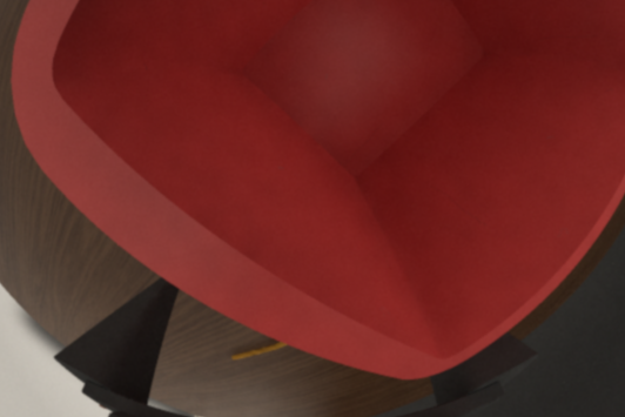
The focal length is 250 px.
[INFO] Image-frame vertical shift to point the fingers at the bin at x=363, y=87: up
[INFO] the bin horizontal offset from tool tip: right 1.2 inches
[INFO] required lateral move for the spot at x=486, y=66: right
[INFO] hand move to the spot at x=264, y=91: left 0.2 inches; up 3.1 inches; forward 0.6 inches
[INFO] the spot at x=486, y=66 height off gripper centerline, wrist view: up 3.8 inches
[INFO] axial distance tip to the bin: 0.7 inches
